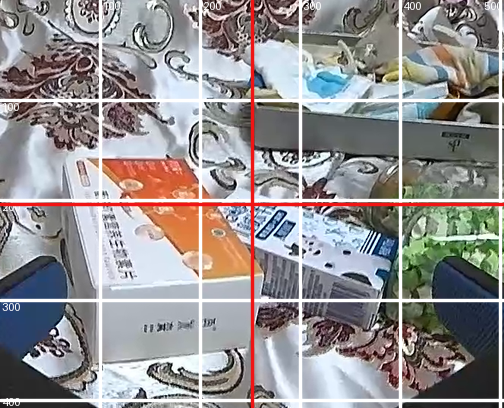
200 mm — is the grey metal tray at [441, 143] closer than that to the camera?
No.
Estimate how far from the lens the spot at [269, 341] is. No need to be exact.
287 mm.
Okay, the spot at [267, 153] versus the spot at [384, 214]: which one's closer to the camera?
The spot at [384, 214].
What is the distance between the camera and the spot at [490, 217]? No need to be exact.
320 mm.
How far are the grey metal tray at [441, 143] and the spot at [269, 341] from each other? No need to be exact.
246 mm.
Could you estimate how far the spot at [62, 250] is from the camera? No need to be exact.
301 mm.
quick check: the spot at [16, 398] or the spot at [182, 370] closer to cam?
The spot at [16, 398].
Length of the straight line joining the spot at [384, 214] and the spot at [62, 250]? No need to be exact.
199 mm.
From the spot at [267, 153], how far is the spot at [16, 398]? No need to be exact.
413 mm.
